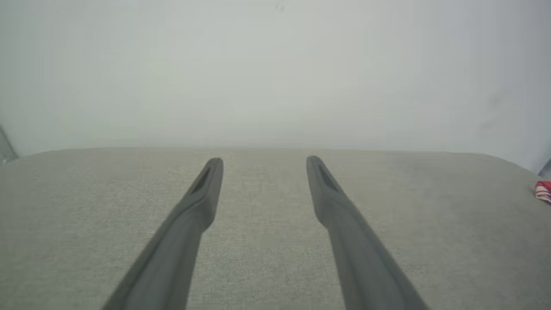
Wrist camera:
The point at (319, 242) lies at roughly 22.6 cm from the camera.
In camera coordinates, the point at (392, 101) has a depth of 57.3 cm.
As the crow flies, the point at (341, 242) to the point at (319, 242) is 17.7 cm.
